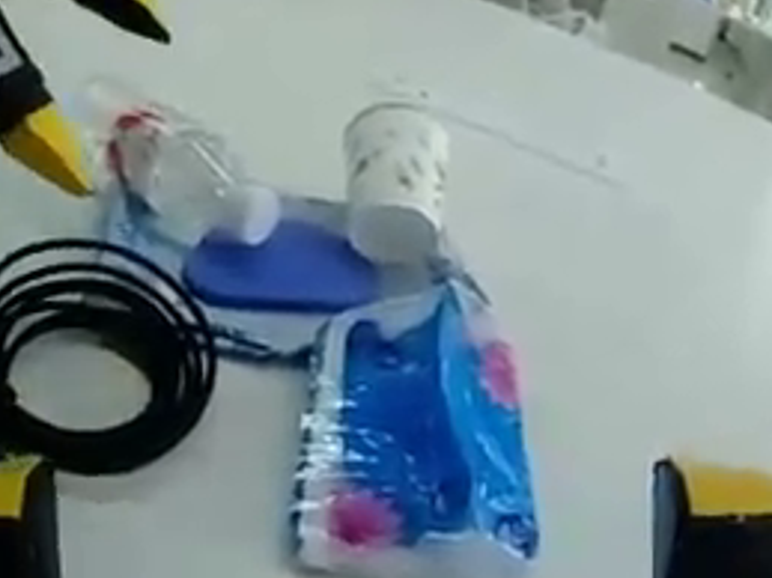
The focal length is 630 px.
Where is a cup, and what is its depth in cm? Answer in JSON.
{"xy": [394, 183], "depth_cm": 35.6}
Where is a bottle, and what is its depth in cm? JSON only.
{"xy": [171, 168], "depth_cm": 35.3}
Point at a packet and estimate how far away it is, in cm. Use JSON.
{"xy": [412, 427], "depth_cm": 26.3}
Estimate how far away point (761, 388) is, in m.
0.362
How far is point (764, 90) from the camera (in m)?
2.723
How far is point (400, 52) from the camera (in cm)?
76.3
